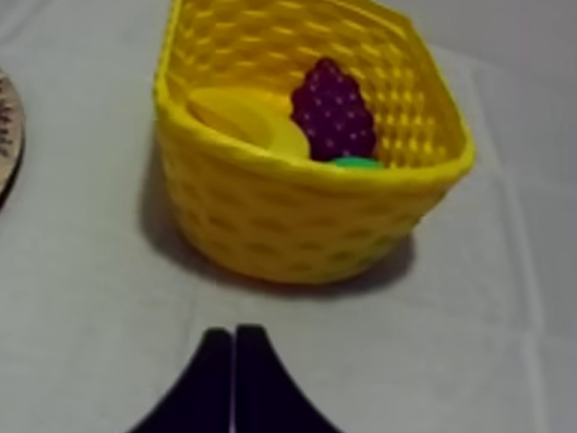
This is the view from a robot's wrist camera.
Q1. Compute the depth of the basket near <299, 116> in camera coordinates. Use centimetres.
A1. 40.3cm.

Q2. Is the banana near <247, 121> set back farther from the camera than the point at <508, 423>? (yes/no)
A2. Yes.

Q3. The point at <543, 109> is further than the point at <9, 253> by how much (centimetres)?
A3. 28.7cm.

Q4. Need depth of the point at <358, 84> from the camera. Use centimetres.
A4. 43.4cm.

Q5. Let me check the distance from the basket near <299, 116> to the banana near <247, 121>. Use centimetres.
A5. 4.9cm.

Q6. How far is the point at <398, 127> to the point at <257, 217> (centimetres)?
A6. 16.3cm.

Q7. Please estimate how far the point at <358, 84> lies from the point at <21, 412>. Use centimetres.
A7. 32.4cm.

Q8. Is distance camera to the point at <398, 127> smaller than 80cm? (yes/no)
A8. Yes.

